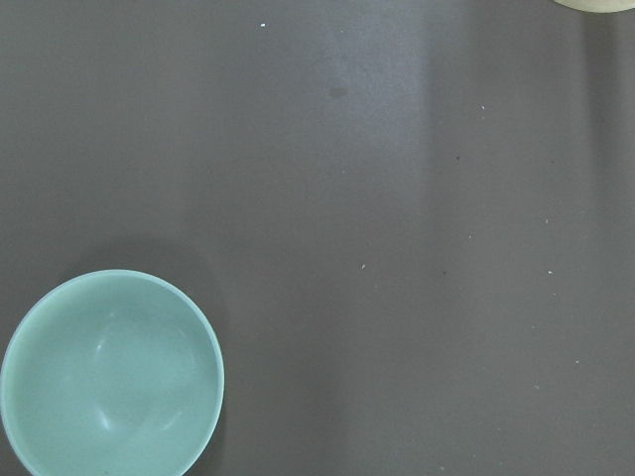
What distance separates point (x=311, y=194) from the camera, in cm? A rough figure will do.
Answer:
34 cm
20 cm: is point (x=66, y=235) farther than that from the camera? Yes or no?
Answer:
yes
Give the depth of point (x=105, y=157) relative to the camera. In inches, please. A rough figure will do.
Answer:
14 in
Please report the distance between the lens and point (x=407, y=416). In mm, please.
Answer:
319 mm
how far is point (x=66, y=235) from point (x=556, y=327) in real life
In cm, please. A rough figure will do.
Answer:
36 cm
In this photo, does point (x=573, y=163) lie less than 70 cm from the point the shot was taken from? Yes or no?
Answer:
yes
